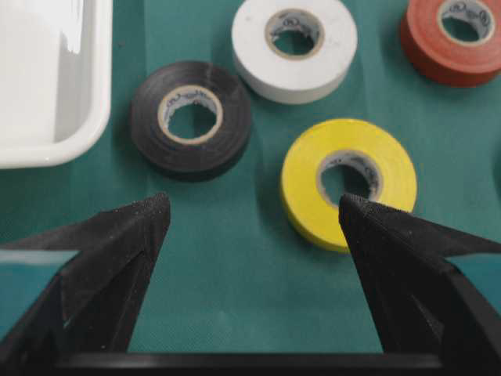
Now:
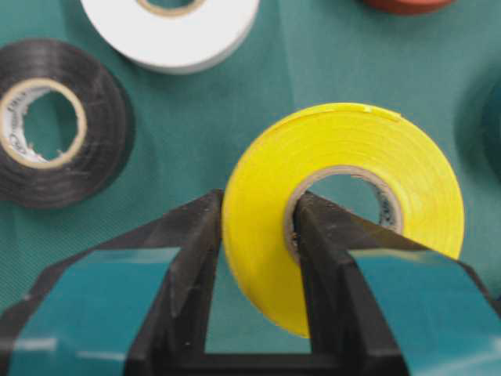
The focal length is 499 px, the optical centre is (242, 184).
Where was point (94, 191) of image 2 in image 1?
[219, 165]
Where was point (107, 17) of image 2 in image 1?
[248, 54]
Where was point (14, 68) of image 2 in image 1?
[178, 76]
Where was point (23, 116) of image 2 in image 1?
[170, 116]
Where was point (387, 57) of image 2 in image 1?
[439, 112]
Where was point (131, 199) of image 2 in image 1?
[240, 185]
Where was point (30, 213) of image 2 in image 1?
[161, 185]
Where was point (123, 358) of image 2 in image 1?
on the gripper
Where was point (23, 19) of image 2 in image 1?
[183, 55]
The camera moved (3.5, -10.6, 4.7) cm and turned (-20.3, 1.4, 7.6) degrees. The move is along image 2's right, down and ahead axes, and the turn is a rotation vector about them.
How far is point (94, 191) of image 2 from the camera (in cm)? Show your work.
Match in image 1: (219, 165)
Lens distortion: small
Without the rotation = (219, 165) rotated by (20.3, -1.4, -7.6) degrees = (189, -18)
Shift in y = -18 - 191 = -209 px
Pixels from centre = -18 - 184 = -202 px
Depth = (focal length * move down - pixels from centre * move ahead) / shift = (499 * (-10.6) - (-202) * 4.7) / (-209) = (-5289.4 - (-949.4)) / (-209) = -4340 / (-209) = 20.8 cm
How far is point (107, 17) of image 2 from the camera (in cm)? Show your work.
Match in image 1: (248, 54)
Lens distortion: small
Without the rotation = (248, 54) rotated by (20.3, -1.4, -7.6) degrees = (202, -162)
Shift in y = -162 - 17 = -179 px
Pixels from centre = -162 - 184 = -346 px
Depth = (focal length * move down - pixels from centre * move ahead) / shift = (499 * (-10.6) - (-346) * 4.7) / (-179) = (-5289.4 - (-1626.2)) / (-179) = -3663.2 / (-179) = 20.5 cm
